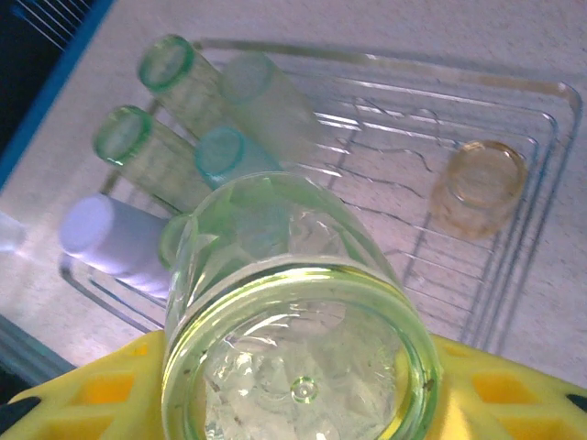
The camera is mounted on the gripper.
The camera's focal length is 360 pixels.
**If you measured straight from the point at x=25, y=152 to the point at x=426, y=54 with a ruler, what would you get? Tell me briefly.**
As the crow flies, the point at x=25, y=152 to the point at x=426, y=54 is 69.8 cm.

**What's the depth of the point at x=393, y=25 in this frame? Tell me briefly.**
The distance between the lens and the point at x=393, y=25 is 47.2 cm.

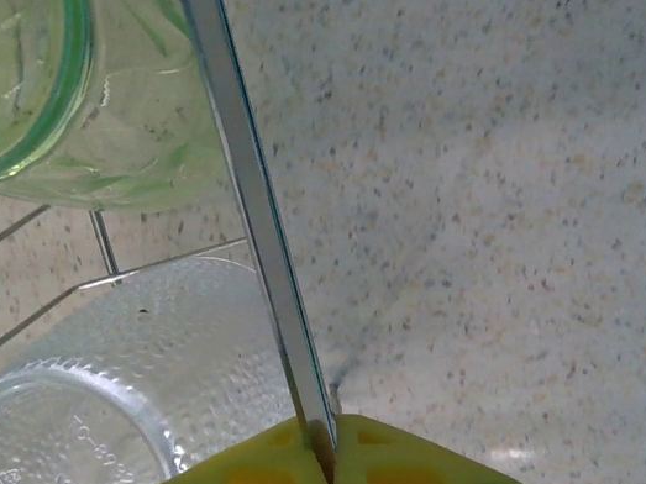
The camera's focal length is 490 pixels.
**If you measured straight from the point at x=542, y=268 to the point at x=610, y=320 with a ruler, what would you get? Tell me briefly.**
As the crow flies, the point at x=542, y=268 to the point at x=610, y=320 is 3.1 cm.

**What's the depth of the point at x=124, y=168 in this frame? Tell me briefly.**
The distance between the lens and the point at x=124, y=168 is 18.7 cm.

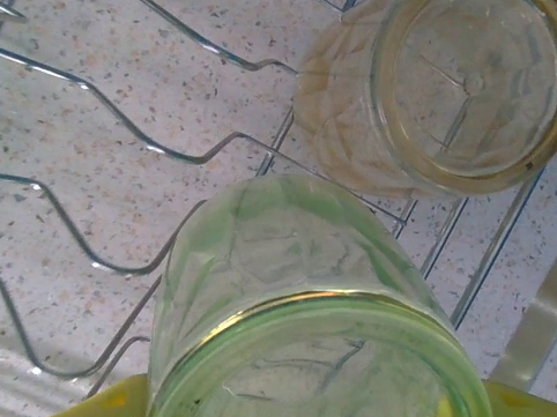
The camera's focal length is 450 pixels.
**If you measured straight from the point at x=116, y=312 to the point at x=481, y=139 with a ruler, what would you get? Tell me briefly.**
As the crow flies, the point at x=116, y=312 to the point at x=481, y=139 is 17.1 cm.

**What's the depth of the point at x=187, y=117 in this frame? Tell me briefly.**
The distance between the lens and the point at x=187, y=117 is 20.6 cm.

